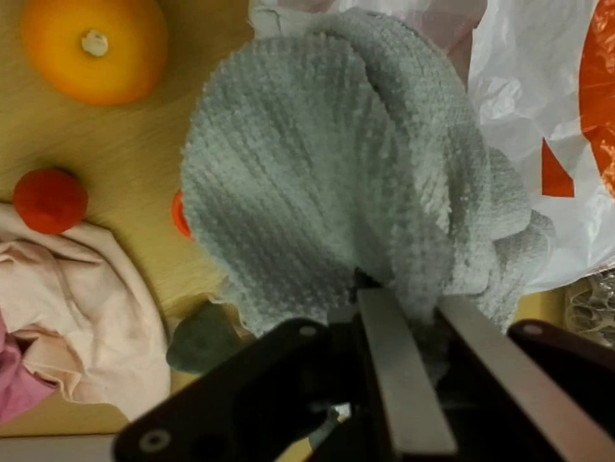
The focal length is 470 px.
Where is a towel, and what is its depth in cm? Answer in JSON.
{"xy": [62, 280], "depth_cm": 34.4}
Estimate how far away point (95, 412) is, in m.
0.471
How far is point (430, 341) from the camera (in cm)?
12.9
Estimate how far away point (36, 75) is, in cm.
30.1
